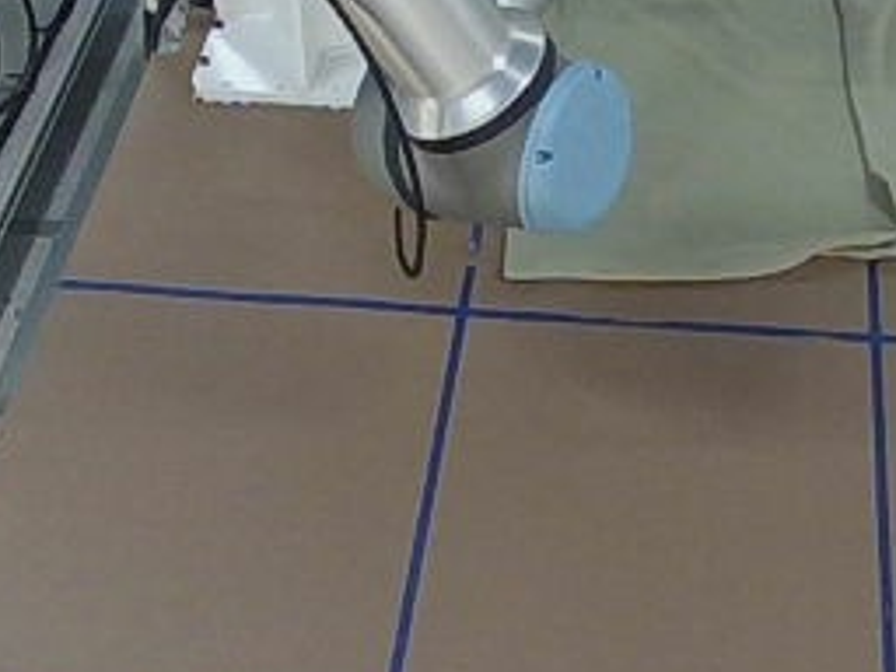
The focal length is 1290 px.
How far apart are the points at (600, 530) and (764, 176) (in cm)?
44.7
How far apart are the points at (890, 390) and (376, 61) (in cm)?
61.9
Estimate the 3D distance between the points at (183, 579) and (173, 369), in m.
0.22
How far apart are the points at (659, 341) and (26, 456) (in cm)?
58.2
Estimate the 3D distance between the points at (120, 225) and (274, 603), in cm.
46.6
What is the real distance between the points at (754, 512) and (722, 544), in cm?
4.1
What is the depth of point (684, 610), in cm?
107.6
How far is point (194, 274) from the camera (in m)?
1.28
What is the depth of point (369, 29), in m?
0.78
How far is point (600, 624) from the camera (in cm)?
106.5
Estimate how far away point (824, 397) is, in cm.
120.1
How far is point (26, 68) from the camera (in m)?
2.44
